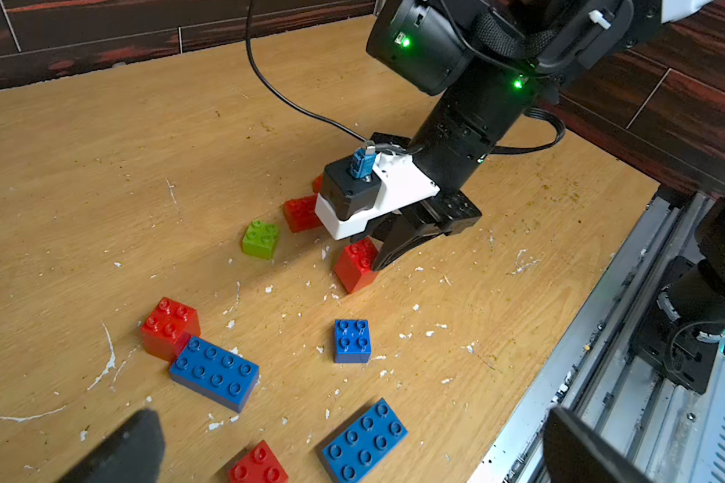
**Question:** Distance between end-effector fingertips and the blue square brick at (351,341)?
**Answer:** around 264 mm

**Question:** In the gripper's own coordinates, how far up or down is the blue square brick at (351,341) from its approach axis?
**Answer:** down 173 mm

